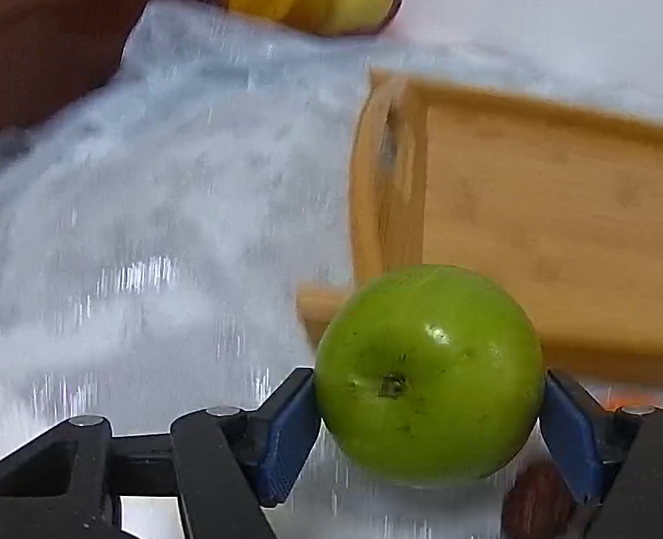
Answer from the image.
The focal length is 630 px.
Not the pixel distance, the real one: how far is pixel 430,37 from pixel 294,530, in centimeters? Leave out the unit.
66.1
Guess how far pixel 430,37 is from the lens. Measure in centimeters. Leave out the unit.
70.9
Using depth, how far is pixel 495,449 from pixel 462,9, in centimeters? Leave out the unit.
66.7
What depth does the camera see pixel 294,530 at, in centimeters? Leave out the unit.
16.0
